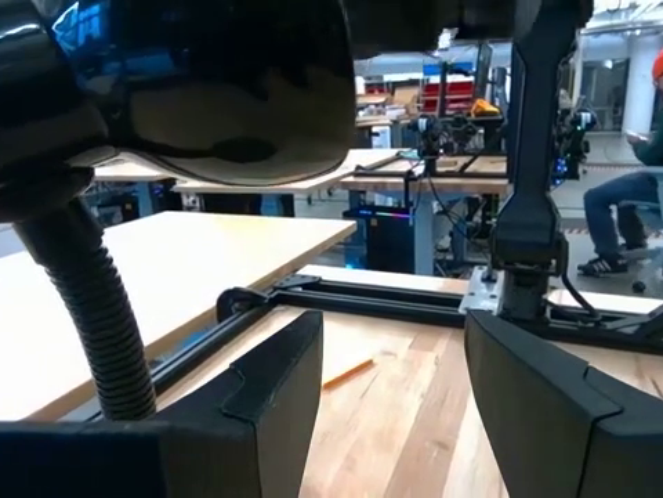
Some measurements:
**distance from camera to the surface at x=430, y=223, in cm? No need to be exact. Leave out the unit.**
215

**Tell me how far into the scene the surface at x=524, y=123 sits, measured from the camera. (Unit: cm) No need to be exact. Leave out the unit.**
50

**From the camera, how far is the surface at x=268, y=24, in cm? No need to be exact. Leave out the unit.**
10

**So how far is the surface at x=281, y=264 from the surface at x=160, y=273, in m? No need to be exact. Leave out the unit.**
0.25

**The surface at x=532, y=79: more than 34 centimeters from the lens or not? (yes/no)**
yes

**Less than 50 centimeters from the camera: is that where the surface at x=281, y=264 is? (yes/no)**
no

